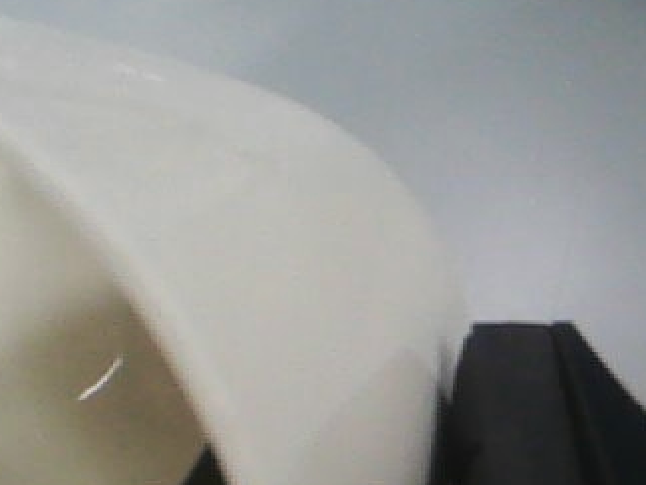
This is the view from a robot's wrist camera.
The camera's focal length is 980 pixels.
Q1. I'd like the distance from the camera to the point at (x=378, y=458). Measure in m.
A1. About 0.11 metres.

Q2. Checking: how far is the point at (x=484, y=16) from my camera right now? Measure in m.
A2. I'd estimate 1.53 metres.

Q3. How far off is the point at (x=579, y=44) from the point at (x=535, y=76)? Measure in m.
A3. Just about 0.09 metres.

